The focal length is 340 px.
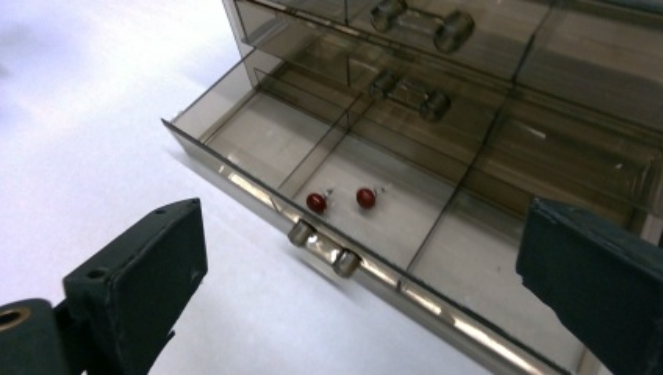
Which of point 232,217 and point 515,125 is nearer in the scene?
point 515,125

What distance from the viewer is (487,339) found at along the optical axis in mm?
140

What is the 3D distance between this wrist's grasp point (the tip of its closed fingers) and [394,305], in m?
0.06

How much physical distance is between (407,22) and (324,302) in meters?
0.12

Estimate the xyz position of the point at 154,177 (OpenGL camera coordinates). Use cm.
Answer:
(-10.6, 0.6, -20.3)

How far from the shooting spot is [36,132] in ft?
0.77

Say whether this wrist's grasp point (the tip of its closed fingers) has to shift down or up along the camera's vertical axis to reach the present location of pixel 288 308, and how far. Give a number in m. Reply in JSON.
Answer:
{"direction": "down", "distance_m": 0.049}

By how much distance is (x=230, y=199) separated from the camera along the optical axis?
18.9 cm

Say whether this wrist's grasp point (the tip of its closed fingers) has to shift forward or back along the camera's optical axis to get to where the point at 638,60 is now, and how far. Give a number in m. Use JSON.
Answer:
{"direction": "back", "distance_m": 0.019}

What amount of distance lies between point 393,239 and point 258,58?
0.13 meters

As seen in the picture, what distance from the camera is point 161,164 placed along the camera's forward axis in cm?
20.7

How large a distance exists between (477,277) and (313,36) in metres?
0.14

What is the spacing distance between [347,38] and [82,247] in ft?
0.57

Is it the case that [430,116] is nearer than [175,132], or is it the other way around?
[430,116]

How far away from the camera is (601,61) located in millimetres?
99

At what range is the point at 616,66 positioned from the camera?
0.320ft

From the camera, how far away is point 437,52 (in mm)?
128

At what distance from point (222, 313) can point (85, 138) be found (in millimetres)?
163

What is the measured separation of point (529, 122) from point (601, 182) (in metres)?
0.04

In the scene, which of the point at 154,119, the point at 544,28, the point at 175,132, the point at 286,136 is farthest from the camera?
the point at 154,119

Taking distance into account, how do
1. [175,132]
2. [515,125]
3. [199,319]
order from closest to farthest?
[515,125] → [199,319] → [175,132]

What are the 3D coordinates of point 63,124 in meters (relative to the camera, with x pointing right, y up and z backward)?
(-0.188, 0.044, -0.237)

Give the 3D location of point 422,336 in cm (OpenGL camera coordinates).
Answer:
(3.9, -6.3, -14.3)

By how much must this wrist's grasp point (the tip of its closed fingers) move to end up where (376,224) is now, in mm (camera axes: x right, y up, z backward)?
(14, -12, -60)

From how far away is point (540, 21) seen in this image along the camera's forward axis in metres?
0.10

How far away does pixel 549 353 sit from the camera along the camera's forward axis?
0.14 meters

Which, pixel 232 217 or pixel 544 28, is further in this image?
pixel 232 217
